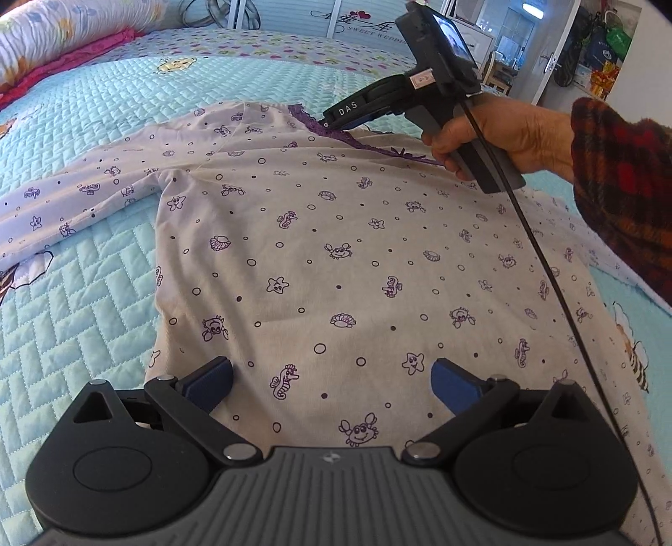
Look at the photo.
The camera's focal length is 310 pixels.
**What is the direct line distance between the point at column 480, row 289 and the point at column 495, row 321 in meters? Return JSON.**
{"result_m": 0.028}

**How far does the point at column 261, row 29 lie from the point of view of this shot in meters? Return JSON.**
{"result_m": 1.519}

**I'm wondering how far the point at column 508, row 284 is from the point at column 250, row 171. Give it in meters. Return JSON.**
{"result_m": 0.221}

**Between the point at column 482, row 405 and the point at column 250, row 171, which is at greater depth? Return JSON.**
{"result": "point at column 250, row 171"}

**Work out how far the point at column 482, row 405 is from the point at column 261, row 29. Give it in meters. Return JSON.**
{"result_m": 2.293}

